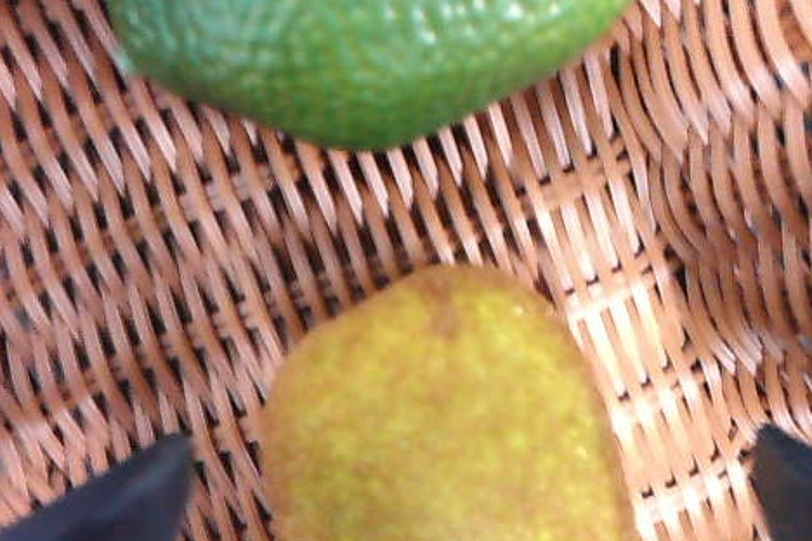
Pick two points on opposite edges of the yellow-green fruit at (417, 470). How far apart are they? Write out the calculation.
Physical size ≈ 5.6 cm
Edge pixels: (266, 470), (620, 470)
Apparent size = 620 - 266 = 354 px
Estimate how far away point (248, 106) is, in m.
0.114
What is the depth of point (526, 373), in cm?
11.9
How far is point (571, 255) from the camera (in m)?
0.157
